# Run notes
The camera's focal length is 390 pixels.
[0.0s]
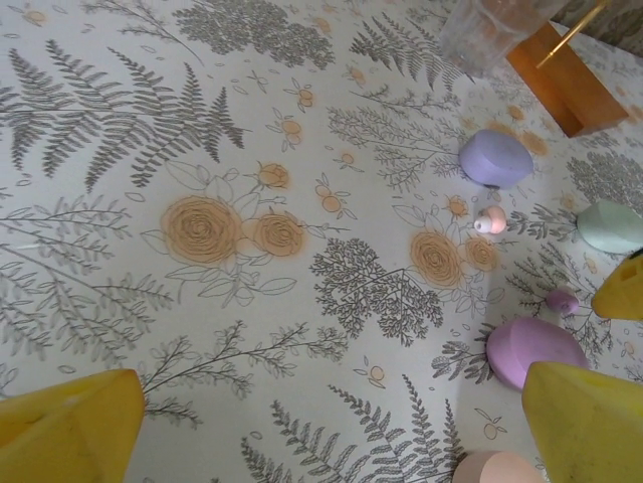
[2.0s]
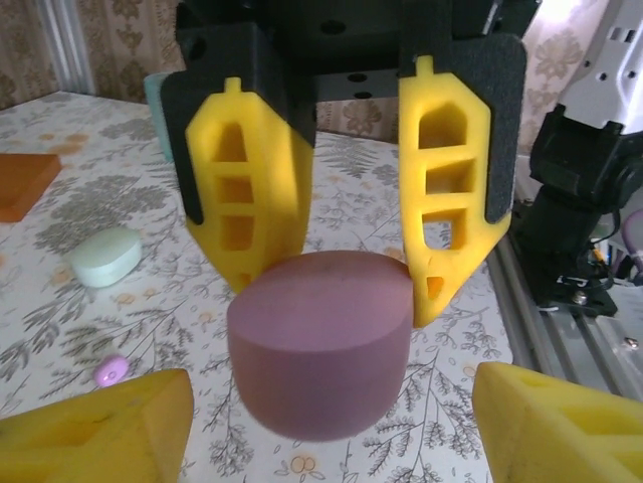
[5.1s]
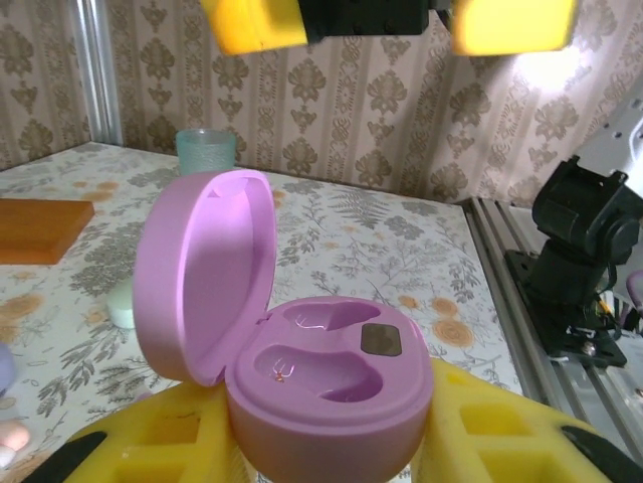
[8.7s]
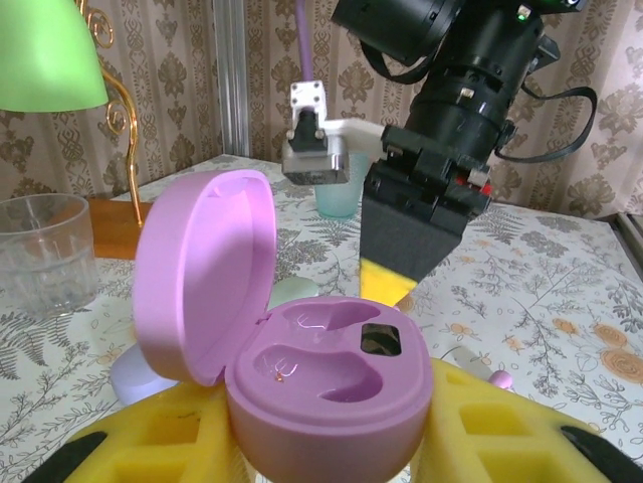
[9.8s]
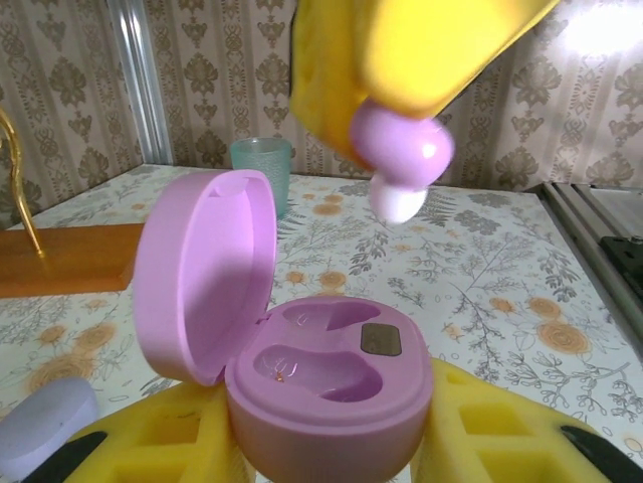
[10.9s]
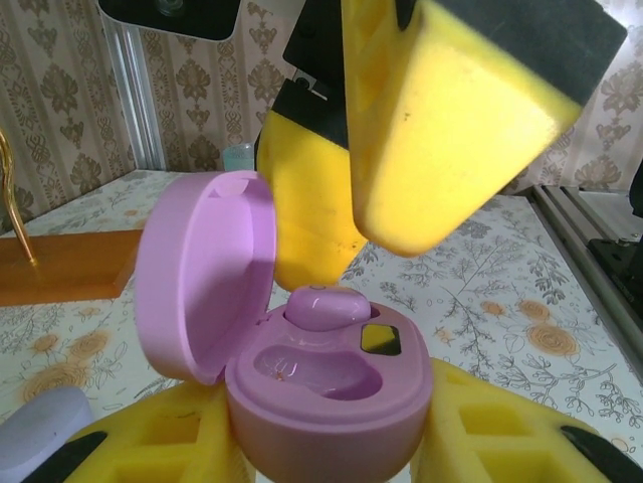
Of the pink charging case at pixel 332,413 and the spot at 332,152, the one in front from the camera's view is the pink charging case at pixel 332,413.
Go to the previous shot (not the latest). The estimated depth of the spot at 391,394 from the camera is 6 cm.
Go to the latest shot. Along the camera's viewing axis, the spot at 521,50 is 6 cm out.
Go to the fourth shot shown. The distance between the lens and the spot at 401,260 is 22 cm.
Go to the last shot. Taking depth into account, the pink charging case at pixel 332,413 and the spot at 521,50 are 6 cm apart.
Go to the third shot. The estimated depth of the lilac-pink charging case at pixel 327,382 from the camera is 8 cm.
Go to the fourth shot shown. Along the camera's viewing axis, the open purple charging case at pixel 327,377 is 8 cm out.
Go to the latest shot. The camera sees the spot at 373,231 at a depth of 7 cm.
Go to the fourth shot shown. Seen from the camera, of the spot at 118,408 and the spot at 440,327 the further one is the spot at 440,327.
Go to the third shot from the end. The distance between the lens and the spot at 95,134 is 56 cm.
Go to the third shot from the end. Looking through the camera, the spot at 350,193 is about 54 cm away.
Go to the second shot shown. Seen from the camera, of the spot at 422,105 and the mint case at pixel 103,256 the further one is the mint case at pixel 103,256.
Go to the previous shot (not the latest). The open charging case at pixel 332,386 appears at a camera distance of 7 cm.
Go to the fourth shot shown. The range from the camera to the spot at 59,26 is 29 cm.
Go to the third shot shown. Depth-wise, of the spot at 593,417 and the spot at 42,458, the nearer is the spot at 42,458.
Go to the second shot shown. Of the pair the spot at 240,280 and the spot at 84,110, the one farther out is the spot at 84,110.
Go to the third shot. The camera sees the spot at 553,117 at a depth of 64 cm.
